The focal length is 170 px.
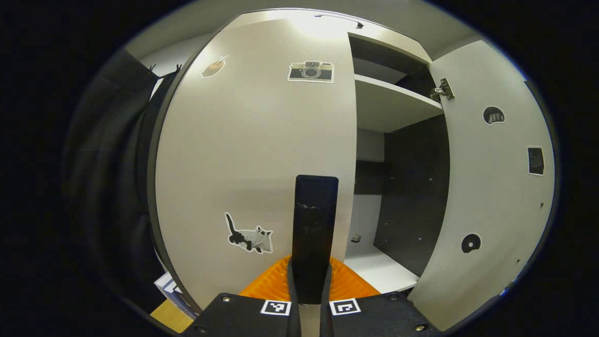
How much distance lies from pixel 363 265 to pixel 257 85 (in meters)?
0.455

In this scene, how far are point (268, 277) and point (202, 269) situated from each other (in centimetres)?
12.9

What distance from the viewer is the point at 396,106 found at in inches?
9.80

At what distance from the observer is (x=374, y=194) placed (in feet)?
1.531

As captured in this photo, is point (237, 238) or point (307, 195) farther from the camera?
point (237, 238)

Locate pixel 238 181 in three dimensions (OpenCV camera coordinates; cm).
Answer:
(-6.1, 1.5, 15.9)

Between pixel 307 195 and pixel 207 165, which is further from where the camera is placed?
pixel 207 165

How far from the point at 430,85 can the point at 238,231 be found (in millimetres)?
440

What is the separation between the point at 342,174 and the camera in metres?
0.162

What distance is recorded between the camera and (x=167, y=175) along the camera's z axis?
0.153 metres

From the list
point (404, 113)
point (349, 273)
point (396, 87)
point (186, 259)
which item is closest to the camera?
point (349, 273)

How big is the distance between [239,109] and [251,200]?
0.111 metres

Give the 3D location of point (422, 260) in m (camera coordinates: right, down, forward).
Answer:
(0.248, 0.208, 0.213)

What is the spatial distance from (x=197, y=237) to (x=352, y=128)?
225 millimetres

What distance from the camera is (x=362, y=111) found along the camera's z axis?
0.996 ft

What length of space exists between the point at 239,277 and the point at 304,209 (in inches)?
5.62

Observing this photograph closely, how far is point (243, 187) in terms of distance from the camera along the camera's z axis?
0.159m

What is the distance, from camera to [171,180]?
15.3 cm

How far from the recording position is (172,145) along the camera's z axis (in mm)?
156

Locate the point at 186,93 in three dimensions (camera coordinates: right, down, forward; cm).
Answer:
(-15.3, -11.6, 16.2)

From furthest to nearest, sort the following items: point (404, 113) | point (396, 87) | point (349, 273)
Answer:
point (404, 113)
point (396, 87)
point (349, 273)

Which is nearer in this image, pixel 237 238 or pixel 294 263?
pixel 294 263

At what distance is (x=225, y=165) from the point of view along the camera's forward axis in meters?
0.159
